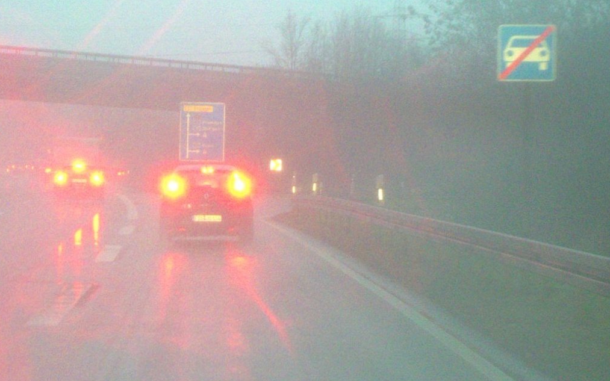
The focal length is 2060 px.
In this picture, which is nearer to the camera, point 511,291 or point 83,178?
point 511,291

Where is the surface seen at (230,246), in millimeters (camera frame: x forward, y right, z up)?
(35459, -1287, -961)

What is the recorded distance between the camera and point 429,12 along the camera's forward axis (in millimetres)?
21969

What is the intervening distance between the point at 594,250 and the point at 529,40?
2303 millimetres

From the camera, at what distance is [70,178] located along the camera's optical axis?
6966 cm

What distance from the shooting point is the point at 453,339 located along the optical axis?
2195cm

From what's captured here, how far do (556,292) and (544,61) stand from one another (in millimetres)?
2419

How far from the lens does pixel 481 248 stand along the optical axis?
22.1 m

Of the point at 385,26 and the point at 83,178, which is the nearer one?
the point at 385,26

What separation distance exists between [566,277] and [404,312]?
1.74 m

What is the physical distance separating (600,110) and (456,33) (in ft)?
5.67

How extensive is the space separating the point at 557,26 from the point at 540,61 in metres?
0.41

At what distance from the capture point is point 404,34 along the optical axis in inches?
865

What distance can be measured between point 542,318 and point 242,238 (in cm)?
1419

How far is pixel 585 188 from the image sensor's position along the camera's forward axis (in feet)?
71.8

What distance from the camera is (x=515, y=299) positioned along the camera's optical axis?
21.9 metres

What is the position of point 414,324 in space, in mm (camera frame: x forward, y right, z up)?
(21974, 1162, -1417)

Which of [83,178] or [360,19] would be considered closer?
[360,19]

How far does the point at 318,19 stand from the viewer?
22.0 m

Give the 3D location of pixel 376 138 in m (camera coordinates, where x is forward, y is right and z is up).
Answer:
(22.02, 0.76, 0.55)

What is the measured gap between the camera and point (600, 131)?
21854 mm
